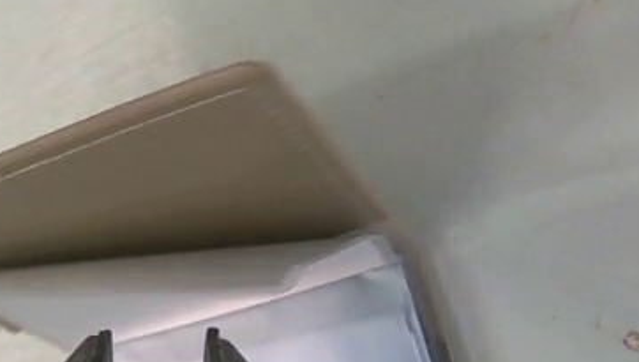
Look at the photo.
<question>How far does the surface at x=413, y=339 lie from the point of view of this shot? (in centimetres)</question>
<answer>18.2 centimetres.</answer>
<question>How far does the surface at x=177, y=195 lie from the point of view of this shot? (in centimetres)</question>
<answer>14.4 centimetres.</answer>
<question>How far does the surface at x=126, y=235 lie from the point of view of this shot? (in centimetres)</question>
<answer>15.5 centimetres.</answer>
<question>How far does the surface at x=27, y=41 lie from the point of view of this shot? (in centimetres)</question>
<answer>21.4 centimetres.</answer>
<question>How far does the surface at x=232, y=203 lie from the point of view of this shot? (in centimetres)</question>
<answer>15.1 centimetres.</answer>
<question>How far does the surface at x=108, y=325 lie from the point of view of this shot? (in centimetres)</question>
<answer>19.5 centimetres.</answer>
